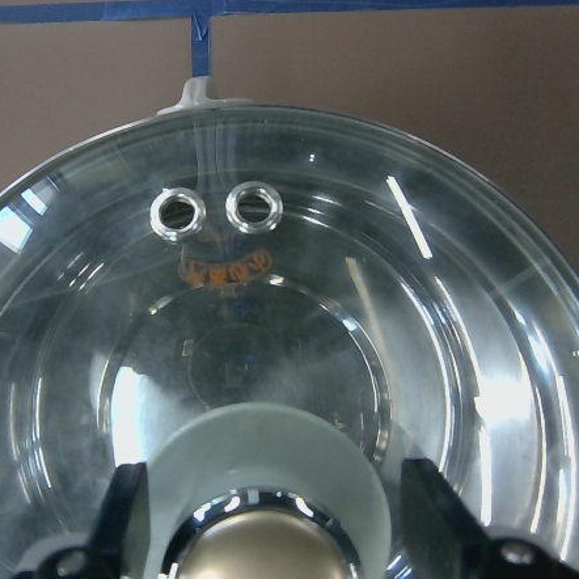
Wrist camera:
Give the sideways, vertical and forward/back distances from the fingertips to the lid at <159, 215>.
a. right by 3.7 cm, up by 7.1 cm and forward by 6.4 cm b. right by 3.7 cm, down by 7.1 cm and forward by 6.4 cm c. left by 3.7 cm, up by 7.1 cm and forward by 6.4 cm d. left by 3.7 cm, down by 7.1 cm and forward by 6.4 cm
Answer: c
